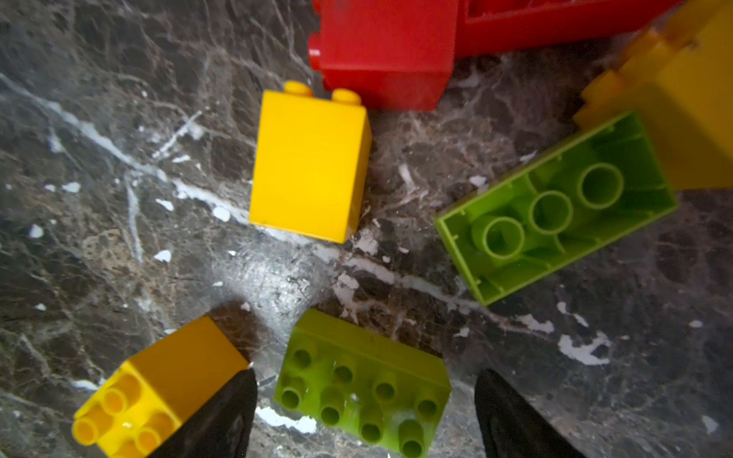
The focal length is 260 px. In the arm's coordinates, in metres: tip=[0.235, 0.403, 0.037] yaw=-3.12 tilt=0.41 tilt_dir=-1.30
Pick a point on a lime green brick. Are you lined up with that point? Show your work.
Lime green brick: at (362, 388)
Going straight down, the gripper lands at: (365, 380)
Error right in the image ~ -0.001 m
Error up in the image ~ -0.003 m
Image right, in the arm's axes = (cos(yaw), sin(yaw)) = (cos(-3.12), sin(-3.12)) = (-1.000, -0.022)
Image up, in the arm's axes = (-sin(yaw), cos(yaw)) = (0.022, -1.000)
Move = error right * image right + error up * image up = -0.001 * (-1.000, -0.022) + (-0.003) * (0.022, -1.000) = (0.001, 0.003) m
Goal = tip + move = (0.235, 0.403) + (0.001, 0.003) = (0.236, 0.406) m
Distance to move = sqrt(0.001**2 + 0.003**2) = 0.003 m
Lined up (within 0.02 m)? 0.003 < 0.02, so yes
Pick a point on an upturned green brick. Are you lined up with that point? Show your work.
Upturned green brick: at (554, 206)
Going straight down, the gripper lands at: (365, 380)
Error right in the image ~ 0.063 m
Error up in the image ~ 0.061 m
Image right, in the arm's axes = (cos(yaw), sin(yaw)) = (cos(-3.12), sin(-3.12)) = (-1.000, -0.022)
Image up, in the arm's axes = (-sin(yaw), cos(yaw)) = (0.022, -1.000)
Move = error right * image right + error up * image up = 0.063 * (-1.000, -0.022) + 0.061 * (0.022, -1.000) = (-0.062, -0.062) m
Goal = tip + move = (0.235, 0.403) + (-0.062, -0.062) = (0.173, 0.341) m
Distance to move = sqrt((-0.062)**2 + (-0.062)**2) = 0.088 m
Lined up (within 0.02 m)? 0.088 >= 0.02, so no
